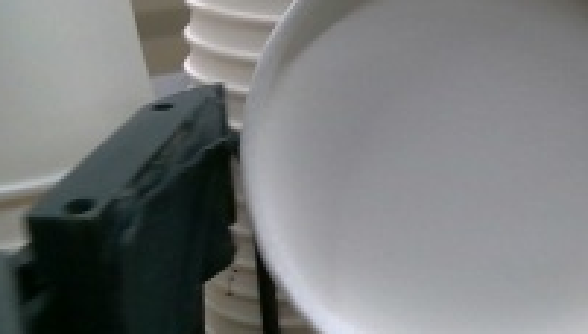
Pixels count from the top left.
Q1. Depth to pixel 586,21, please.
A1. approx. 8.3 cm

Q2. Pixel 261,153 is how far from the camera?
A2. approx. 9.5 cm

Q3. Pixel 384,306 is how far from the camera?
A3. approx. 9.2 cm

